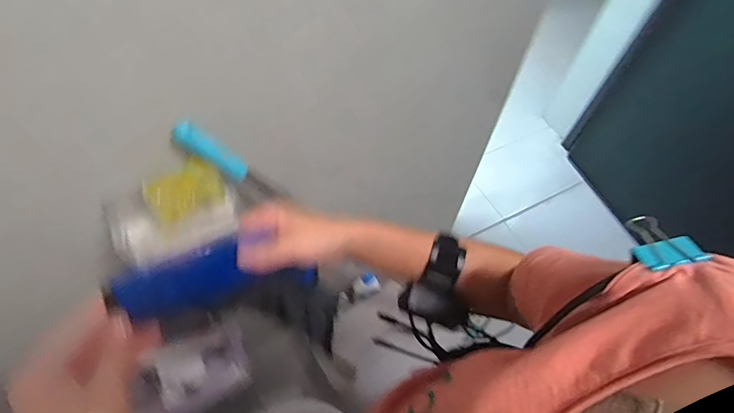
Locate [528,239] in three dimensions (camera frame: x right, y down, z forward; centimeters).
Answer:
(66.2, 13.4, 170.0)

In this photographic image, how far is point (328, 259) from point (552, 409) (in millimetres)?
231

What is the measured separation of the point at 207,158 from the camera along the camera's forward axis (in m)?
0.565

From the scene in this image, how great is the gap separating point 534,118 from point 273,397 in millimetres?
1642

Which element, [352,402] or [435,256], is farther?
[352,402]

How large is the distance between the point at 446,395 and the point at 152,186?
1.526 feet

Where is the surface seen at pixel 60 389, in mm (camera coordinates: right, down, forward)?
(-200, 120, 263)

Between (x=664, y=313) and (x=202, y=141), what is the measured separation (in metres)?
0.528

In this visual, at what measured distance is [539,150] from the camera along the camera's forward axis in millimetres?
1938

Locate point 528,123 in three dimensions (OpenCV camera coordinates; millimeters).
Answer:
(773, -397, 1988)

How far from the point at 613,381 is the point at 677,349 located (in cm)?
3.5

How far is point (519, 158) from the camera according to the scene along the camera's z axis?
1984 millimetres

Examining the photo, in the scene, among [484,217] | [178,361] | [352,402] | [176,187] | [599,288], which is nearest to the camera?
[599,288]

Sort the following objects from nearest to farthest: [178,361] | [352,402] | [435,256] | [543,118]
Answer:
[435,256] → [178,361] → [352,402] → [543,118]

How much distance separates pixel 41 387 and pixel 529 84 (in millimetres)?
1989

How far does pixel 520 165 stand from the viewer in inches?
78.37

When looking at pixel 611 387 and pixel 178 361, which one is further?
pixel 178 361

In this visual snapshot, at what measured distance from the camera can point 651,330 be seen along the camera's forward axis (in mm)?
211

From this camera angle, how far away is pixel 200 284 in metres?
0.399

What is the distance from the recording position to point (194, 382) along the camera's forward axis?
35.77 inches

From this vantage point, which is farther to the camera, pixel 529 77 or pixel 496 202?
pixel 496 202

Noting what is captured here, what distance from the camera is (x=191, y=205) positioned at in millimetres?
569

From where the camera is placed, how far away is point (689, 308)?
20.5 cm
